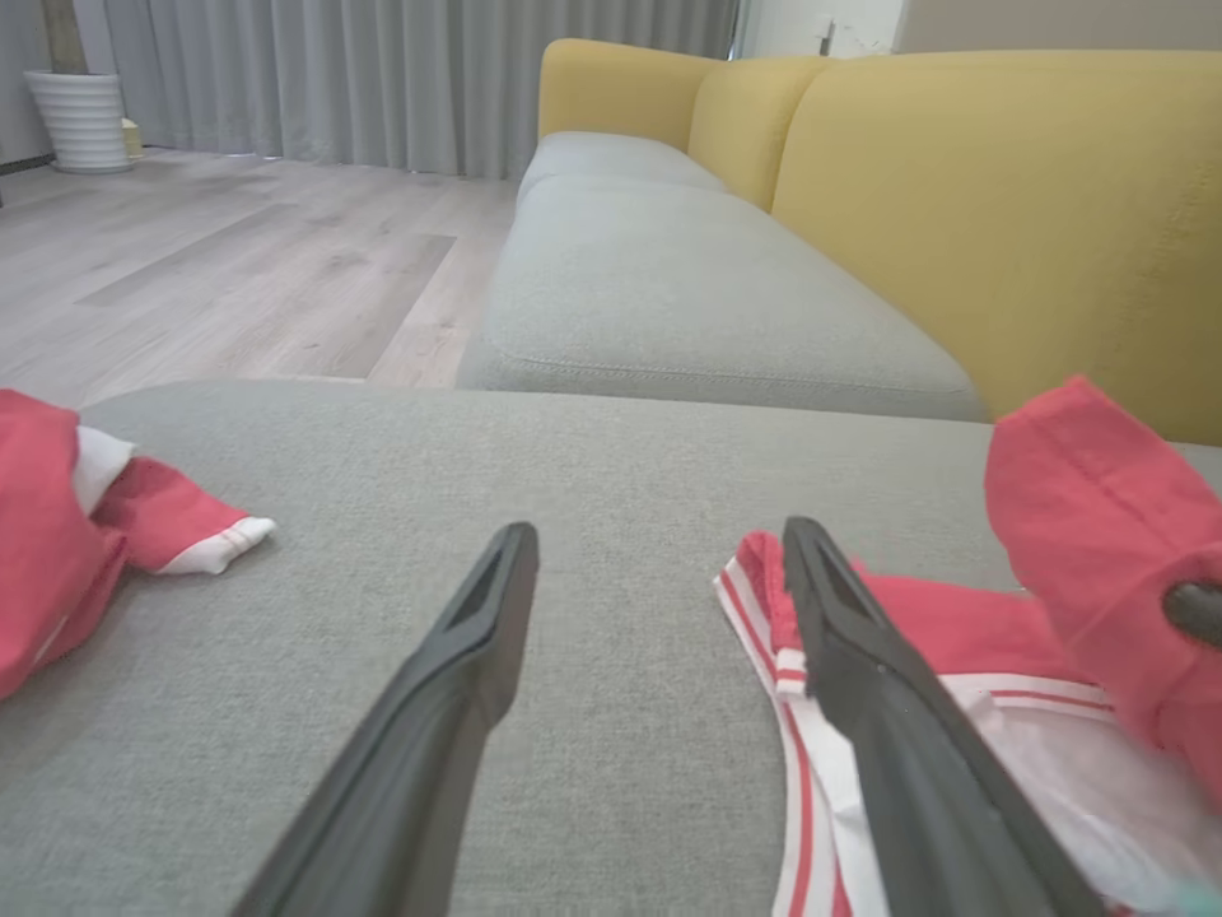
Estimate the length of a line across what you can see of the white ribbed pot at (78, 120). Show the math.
Real span ≈ 28.4 cm
Endpoints: (46, 125), (122, 114)
Span in pixels = √((122 − 46)² + (125 − 114)²) = 77 px
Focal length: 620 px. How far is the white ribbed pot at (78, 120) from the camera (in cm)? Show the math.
Depth = focal length × real span / span in pixels = 620 × 28.4 / 77 = 228.7 cm
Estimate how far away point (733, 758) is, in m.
0.206
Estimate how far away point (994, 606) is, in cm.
24.8
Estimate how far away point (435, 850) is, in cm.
6.3
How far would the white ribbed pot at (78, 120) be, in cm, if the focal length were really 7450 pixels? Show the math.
Depth = focal length × real span / span in pixels = 7450 × 28.4 / 77 = 2747.8 cm
